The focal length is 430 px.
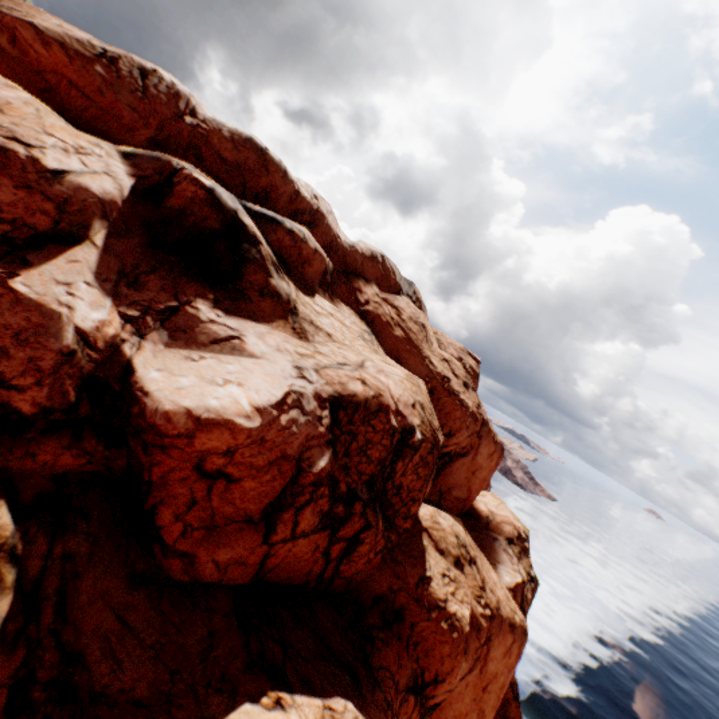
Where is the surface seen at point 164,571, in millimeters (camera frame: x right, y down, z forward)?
(-6218, 6717, 13983)

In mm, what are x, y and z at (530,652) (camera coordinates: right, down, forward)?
(21036, 36035, 55723)

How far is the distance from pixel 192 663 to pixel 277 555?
4.17 meters

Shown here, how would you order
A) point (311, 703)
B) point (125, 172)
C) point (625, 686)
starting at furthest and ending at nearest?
point (625, 686), point (125, 172), point (311, 703)

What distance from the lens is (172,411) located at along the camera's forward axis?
13.0 m

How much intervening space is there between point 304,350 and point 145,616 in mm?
11561

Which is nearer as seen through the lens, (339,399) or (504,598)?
(339,399)

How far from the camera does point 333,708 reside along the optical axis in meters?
13.2

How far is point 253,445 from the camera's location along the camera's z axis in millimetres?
14333

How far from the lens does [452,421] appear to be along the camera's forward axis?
3336 centimetres

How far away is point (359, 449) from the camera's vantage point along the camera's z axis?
710 inches

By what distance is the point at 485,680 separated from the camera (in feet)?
88.7

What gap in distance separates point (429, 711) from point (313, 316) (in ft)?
67.1

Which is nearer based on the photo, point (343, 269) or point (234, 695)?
point (234, 695)

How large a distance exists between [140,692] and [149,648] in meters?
1.02

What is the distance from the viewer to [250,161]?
25167mm

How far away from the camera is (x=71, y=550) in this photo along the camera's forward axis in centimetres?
1229

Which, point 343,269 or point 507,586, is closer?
point 343,269

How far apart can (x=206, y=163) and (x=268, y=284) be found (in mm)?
9567

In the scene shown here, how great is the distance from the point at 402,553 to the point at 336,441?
8.47m

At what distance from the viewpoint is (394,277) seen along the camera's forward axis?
1395 inches

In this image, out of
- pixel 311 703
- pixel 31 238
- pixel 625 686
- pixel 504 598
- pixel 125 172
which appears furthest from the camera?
pixel 625 686

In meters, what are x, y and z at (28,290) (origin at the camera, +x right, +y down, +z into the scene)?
(-10.10, -2.12, 12.84)
